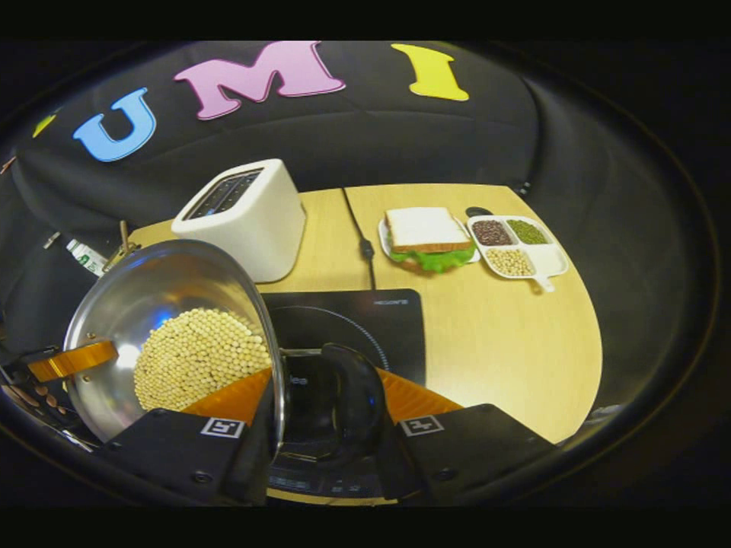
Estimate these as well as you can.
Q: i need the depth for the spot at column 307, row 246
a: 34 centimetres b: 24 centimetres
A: a
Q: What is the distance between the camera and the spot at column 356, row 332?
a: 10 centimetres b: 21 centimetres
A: b
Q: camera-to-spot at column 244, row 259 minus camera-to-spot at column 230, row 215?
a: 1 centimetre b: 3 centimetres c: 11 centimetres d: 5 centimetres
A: d
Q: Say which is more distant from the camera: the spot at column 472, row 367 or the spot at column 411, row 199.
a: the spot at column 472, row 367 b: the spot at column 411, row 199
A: b
